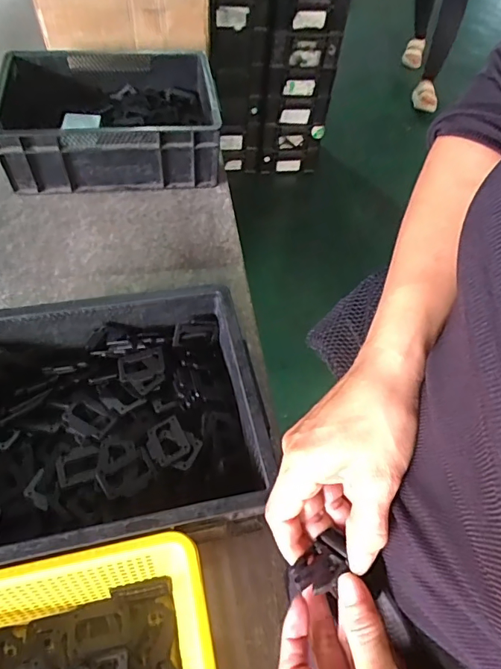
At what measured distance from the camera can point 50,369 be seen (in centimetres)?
51.2

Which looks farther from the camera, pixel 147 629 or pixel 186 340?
pixel 186 340

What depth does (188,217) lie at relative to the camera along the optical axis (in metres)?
0.751

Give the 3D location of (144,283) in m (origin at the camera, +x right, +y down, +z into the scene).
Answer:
(-0.152, -0.073, 0.670)

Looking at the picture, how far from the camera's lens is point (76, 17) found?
0.831 m

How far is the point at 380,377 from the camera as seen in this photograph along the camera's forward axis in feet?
0.838

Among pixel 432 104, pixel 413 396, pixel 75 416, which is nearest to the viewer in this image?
pixel 413 396

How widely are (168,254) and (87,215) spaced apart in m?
0.150

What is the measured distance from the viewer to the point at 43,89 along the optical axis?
2.624ft

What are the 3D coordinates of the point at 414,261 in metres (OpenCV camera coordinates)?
(0.098, -0.043, 0.280)

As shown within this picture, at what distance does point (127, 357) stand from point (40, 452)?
130mm

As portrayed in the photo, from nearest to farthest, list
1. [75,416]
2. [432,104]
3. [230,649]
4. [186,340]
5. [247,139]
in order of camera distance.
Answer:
[230,649] < [75,416] < [186,340] < [247,139] < [432,104]

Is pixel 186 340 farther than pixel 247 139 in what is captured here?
No

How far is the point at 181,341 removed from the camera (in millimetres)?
533

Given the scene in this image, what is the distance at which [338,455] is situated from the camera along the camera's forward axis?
248mm

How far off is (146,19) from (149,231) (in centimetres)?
47.5

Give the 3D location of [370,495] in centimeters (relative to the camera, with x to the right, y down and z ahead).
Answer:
(6.2, 8.3, 24.3)

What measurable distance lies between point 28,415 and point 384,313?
38.3cm

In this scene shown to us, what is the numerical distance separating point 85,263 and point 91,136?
0.186 metres

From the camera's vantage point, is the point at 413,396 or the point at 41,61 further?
the point at 41,61

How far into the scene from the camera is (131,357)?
526 millimetres

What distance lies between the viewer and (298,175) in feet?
6.951

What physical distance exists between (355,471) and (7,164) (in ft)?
2.251
